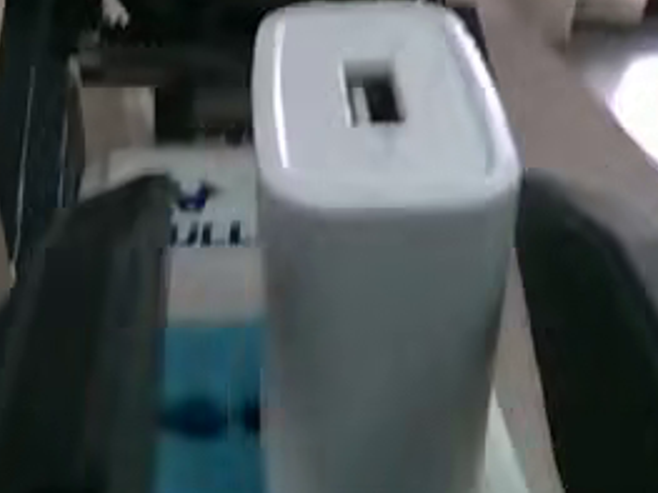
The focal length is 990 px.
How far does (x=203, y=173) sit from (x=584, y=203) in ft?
0.28

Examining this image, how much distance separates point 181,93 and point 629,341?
0.14m

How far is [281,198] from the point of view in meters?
0.09

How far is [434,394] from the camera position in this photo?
0.10 metres

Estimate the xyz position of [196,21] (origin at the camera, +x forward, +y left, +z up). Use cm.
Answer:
(19.0, 2.6, 4.4)

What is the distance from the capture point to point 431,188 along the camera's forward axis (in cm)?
9.0

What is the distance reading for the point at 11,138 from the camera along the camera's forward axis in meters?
0.16

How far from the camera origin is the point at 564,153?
0.26 metres

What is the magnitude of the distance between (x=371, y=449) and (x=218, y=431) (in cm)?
2.3

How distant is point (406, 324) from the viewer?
9.2 cm

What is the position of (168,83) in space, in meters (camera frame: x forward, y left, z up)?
(0.199, 0.033, 0.033)

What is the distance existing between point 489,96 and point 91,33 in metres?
0.10

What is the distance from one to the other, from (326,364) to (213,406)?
0.092ft

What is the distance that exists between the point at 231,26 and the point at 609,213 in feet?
0.39

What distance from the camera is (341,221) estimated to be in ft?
0.29

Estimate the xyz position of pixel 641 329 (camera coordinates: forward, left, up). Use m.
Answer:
(0.075, -0.023, -0.006)

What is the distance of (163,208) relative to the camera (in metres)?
0.10

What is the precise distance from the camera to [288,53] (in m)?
0.11
